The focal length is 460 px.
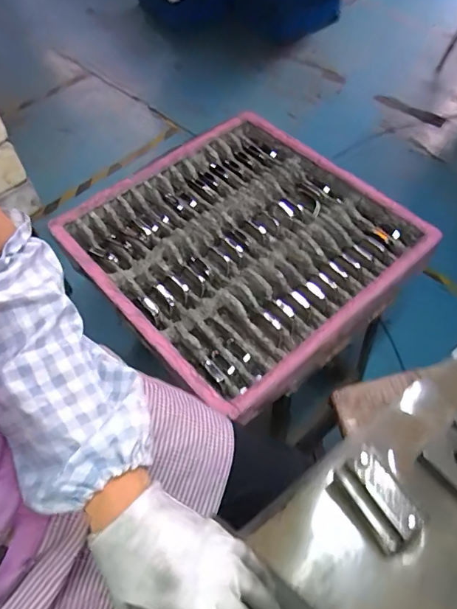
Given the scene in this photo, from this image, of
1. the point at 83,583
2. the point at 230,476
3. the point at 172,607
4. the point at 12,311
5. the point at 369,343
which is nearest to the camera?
the point at 172,607

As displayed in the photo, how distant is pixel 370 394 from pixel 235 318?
0.298 metres

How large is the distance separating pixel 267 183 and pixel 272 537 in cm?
76.3

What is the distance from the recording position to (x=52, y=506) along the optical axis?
0.342 metres

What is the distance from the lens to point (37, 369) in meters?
0.361

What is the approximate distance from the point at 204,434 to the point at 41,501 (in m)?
0.259

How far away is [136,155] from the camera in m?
2.091

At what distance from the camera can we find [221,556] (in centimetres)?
33.5

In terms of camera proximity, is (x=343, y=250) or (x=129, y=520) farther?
(x=343, y=250)

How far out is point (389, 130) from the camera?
6.788 feet

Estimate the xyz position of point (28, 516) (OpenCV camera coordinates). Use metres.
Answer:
(-0.189, 0.200, 0.434)

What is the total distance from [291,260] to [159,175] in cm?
36.1

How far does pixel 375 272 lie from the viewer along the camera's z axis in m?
0.881

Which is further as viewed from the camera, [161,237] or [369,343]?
[369,343]

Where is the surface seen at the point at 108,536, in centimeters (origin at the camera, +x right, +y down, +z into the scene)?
(-8.5, 16.4, 32.5)

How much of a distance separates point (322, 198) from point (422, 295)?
31.25 inches

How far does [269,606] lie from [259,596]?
0.011m

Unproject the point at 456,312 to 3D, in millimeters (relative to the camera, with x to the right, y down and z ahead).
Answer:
(773, 28, 1562)

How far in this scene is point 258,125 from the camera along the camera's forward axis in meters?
1.110

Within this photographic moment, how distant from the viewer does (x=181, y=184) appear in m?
1.021

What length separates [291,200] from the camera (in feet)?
3.282

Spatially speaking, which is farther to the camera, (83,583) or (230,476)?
(230,476)

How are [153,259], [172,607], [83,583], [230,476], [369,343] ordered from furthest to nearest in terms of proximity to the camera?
[369,343], [153,259], [230,476], [83,583], [172,607]
